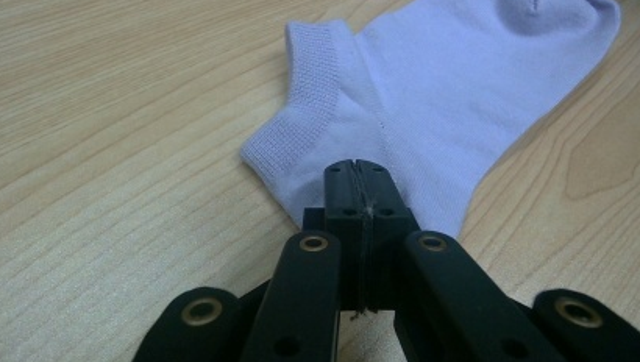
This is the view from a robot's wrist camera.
Query: At what distance from the camera does the spot at pixel 526,81 appear, in millimetres? Digits only.
Result: 146
Query: At what distance from the camera does the ribbed cuff at 298,110 appear, in millimetres? Digits only.
Result: 110
Query: At what distance from the camera does the spot at pixel 389,350 appear, in millimetres? Digits only.
Result: 94
